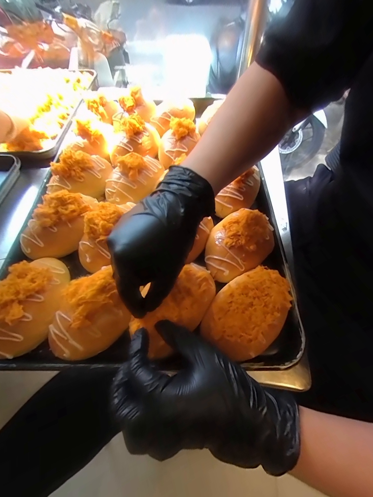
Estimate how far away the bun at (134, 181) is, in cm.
37.3
